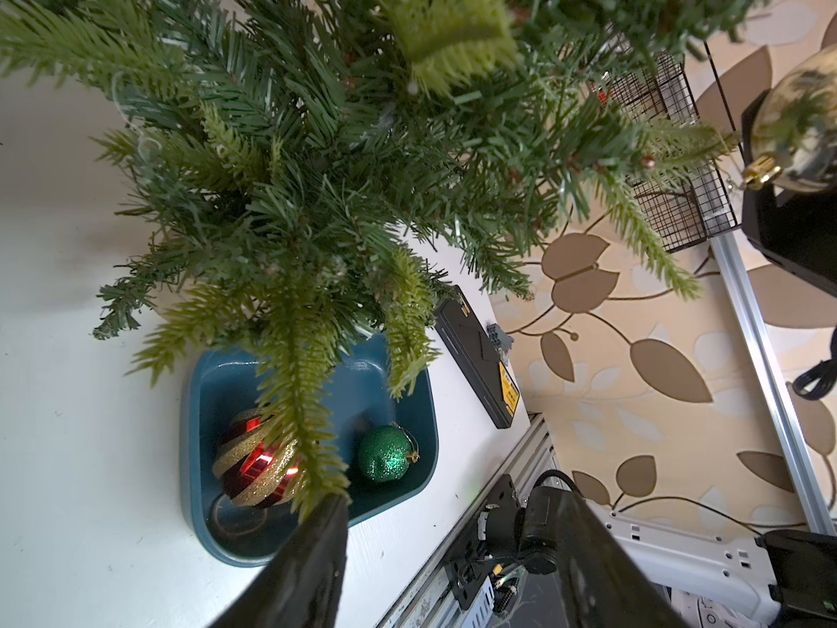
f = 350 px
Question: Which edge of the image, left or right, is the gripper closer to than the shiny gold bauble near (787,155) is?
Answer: left

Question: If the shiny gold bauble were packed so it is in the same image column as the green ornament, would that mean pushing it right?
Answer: no

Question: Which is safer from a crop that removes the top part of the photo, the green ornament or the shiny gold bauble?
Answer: the green ornament

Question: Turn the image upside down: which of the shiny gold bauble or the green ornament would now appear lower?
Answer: the shiny gold bauble

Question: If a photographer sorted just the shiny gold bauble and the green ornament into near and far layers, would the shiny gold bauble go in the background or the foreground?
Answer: the foreground

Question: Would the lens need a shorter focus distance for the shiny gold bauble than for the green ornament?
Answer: yes

